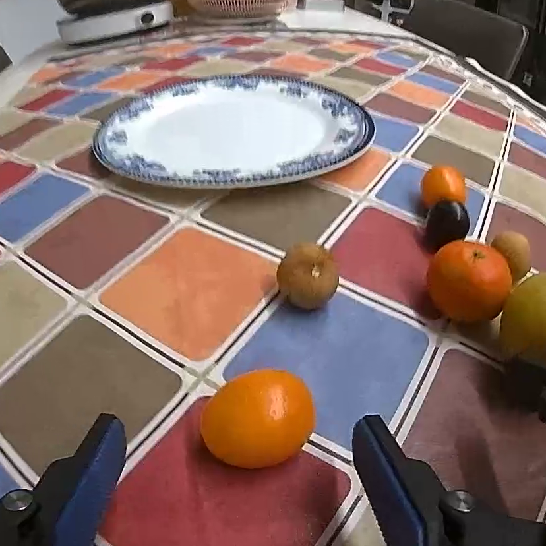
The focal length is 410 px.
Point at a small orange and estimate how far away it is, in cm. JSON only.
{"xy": [258, 426], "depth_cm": 12.1}
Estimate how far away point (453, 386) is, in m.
0.151
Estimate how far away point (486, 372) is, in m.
0.154
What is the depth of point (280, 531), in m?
0.120
